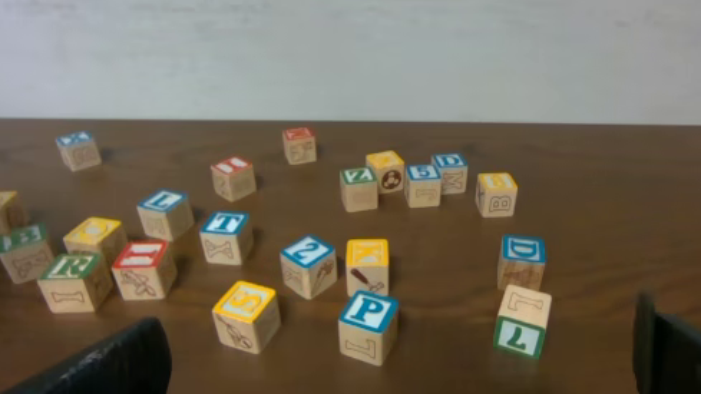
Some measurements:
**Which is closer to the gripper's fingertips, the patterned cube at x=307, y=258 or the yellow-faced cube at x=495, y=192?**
Pretty sure it's the patterned cube.

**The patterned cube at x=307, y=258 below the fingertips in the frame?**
No.

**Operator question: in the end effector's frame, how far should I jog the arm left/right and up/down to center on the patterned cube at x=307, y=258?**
You'd move 6.5 cm left and 11.1 cm down.

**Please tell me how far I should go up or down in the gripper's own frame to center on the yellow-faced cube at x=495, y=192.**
Go 10.6 cm down.

